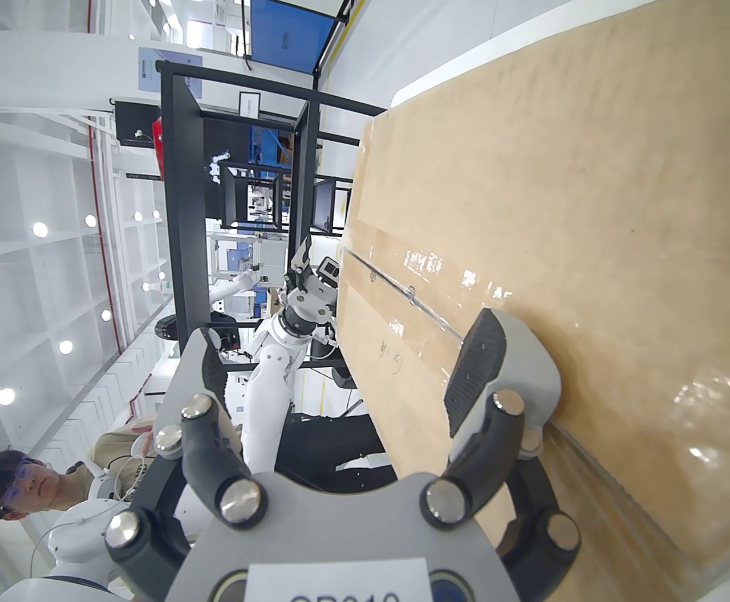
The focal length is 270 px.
Operator: How far apart are point (x=535, y=105) and point (x=135, y=100) in real space, point to point (centimeters)? Return JSON.
Robot: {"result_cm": 330.3}
Operator: Between point (x=535, y=105) and point (x=404, y=130), which is at greater depth? Return JSON.
Robot: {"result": "point (x=404, y=130)"}
Operator: I want to know how far point (x=422, y=142) is from point (x=462, y=116). (Unit: centimeters) Return JSON.
Robot: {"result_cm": 3.6}
Operator: For this image, determine the depth of point (x=476, y=220). (Unit: centimeters) Return JSON.
Robot: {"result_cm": 13.4}
Operator: Give the depth of point (x=135, y=100) relative to the camera. (Unit: centimeters) Return JSON.
Robot: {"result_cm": 218.5}
